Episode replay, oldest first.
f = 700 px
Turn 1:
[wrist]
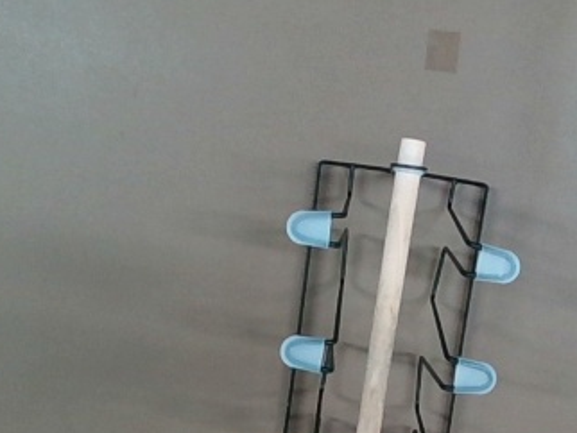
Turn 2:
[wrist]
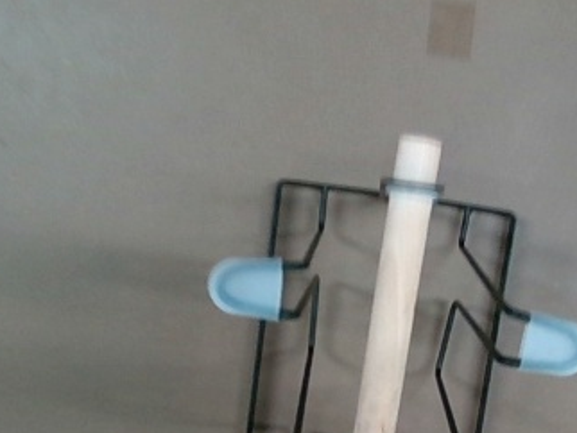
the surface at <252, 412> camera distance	0.39 metres.
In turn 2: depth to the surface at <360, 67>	0.38 metres.
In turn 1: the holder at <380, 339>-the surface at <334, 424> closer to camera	The holder at <380, 339>.
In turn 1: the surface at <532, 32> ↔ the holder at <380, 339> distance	0.27 metres.
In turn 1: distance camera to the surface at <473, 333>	0.53 metres.
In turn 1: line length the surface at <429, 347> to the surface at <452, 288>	0.05 metres.
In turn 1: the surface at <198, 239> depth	0.56 metres.
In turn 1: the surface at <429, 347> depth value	0.54 metres.
